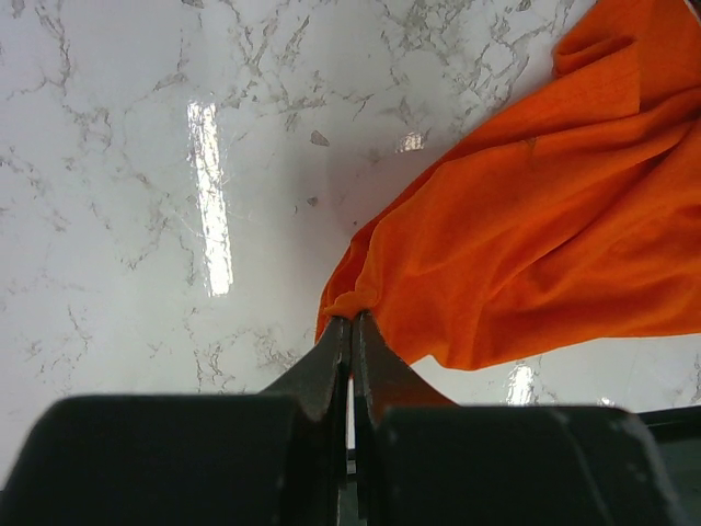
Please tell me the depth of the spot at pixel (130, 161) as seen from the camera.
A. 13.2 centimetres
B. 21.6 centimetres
B. 21.6 centimetres
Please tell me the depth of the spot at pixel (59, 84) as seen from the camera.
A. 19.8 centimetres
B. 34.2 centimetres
A. 19.8 centimetres
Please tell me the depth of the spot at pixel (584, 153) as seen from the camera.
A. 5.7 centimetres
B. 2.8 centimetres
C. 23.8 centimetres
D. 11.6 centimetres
C. 23.8 centimetres
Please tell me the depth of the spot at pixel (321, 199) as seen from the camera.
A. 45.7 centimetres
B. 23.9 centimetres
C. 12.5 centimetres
B. 23.9 centimetres
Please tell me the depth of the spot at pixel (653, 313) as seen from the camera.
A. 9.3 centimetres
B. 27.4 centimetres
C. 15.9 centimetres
B. 27.4 centimetres
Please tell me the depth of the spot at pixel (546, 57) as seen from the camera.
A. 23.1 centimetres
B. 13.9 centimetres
A. 23.1 centimetres
